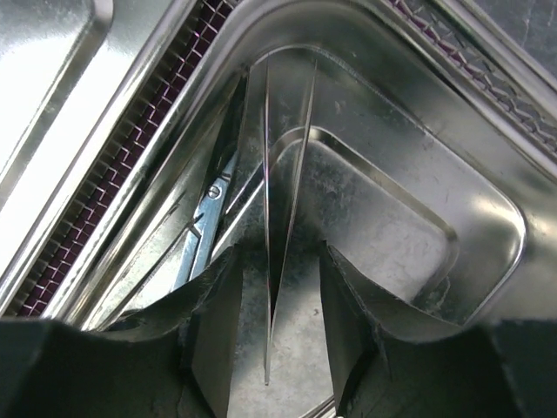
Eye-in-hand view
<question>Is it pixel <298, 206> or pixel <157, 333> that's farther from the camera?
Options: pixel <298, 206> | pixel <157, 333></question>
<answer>pixel <298, 206></answer>
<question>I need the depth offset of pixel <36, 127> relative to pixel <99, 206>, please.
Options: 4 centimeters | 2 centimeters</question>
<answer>4 centimeters</answer>
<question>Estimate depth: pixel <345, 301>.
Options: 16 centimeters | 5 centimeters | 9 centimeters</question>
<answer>9 centimeters</answer>
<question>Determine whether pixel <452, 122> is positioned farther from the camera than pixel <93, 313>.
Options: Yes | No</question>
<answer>No</answer>
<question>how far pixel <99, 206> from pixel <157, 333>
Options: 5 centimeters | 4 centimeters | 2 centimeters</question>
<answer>5 centimeters</answer>
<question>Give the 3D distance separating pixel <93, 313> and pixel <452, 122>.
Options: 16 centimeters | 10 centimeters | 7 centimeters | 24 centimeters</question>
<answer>16 centimeters</answer>
